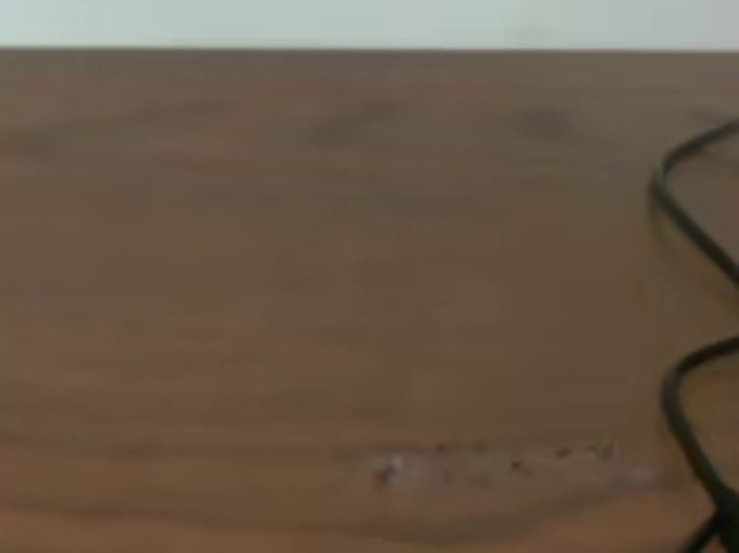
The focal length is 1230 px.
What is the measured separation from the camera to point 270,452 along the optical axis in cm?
36.4

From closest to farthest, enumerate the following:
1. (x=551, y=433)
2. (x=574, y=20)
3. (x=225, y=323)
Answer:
(x=551, y=433) → (x=225, y=323) → (x=574, y=20)

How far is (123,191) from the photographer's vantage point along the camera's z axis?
49.1cm

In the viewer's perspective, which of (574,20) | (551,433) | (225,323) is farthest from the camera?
(574,20)

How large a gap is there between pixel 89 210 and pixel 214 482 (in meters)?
0.166

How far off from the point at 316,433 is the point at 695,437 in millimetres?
113

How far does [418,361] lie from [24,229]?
0.166 m

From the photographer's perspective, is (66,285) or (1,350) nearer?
(1,350)

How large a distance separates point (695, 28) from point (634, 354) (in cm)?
26.4

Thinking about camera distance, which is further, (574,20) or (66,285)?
(574,20)

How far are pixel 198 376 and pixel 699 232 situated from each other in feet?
0.657

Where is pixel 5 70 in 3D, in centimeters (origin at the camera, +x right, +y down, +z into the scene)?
(-17.8, -10.1, 58.4)

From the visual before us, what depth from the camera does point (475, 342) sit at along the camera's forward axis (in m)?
0.414

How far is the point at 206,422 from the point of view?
37.4 centimetres

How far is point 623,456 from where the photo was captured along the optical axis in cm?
36.9

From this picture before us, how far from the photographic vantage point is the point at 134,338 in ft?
1.335

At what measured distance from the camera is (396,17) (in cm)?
61.0

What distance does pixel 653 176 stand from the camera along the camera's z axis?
51.2 centimetres

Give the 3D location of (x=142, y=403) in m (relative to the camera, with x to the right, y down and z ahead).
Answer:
(-0.072, 0.040, 0.380)

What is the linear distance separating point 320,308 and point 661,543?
142 mm

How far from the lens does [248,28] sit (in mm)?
609

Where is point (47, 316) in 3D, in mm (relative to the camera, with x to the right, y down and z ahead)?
(-112, 14, 418)
